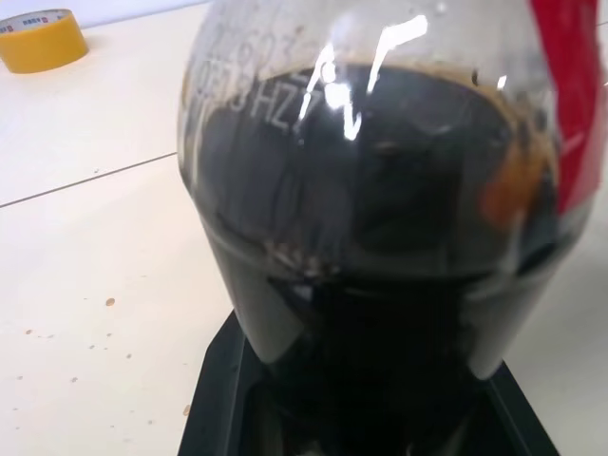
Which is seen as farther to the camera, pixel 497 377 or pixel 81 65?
pixel 81 65

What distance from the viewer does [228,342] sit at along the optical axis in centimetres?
6.8

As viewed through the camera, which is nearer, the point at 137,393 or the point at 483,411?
the point at 483,411

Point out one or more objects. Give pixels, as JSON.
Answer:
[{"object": "red label strip", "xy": [575, 86]}, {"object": "dark drink", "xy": [379, 218]}]

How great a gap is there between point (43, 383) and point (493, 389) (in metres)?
0.156

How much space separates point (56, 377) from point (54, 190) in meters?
0.137

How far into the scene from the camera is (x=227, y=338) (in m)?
0.069

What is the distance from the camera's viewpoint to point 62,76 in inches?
14.92

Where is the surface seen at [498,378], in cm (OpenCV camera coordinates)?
(3.5, 2.6, 6.6)

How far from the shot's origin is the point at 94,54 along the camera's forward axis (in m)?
0.415

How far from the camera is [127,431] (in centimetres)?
12.6

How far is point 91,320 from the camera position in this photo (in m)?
0.161

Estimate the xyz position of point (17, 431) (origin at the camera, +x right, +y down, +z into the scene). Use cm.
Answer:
(-9.8, 6.9, 12.8)

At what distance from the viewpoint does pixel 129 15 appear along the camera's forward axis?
497mm

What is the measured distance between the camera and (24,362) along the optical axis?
149 millimetres

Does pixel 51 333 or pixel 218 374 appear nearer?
pixel 218 374
